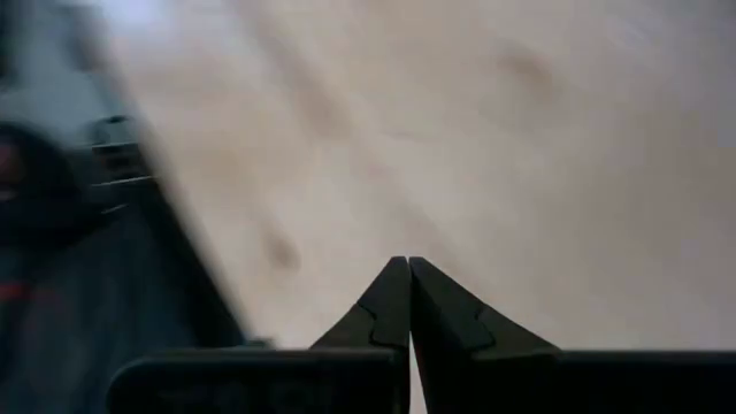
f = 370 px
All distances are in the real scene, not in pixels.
Query: how far is it point (303, 129) to point (289, 252)
Result: 8.8 centimeters
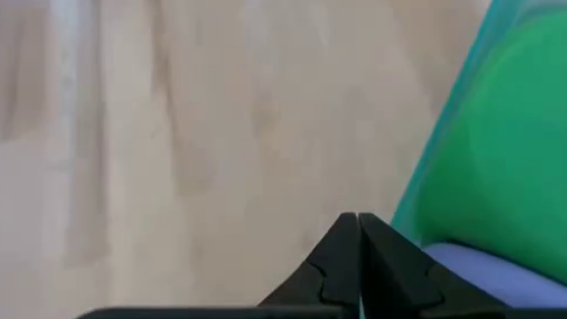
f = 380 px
Query: how far is it point (78, 231) to point (103, 50)
Result: 9.9 centimeters
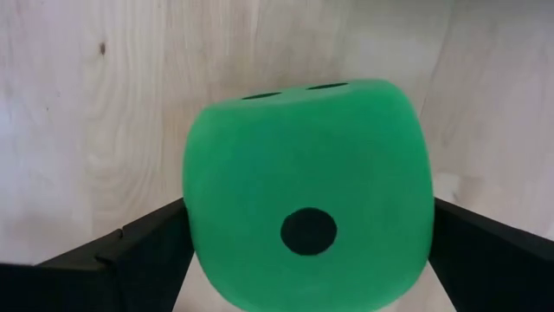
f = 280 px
Query: how far is it point (125, 300) to point (291, 293)
Result: 4.5 centimeters
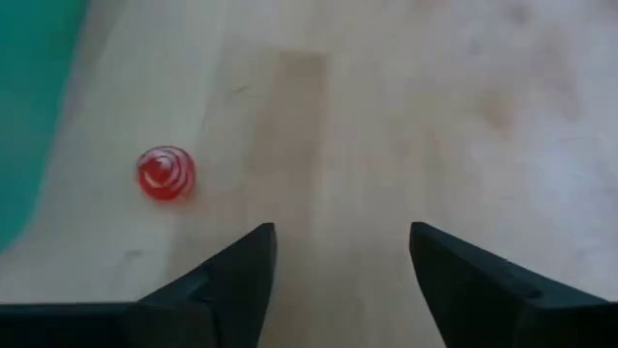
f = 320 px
Query: how far is it point (328, 220) to point (115, 117)
Result: 8.9 centimeters
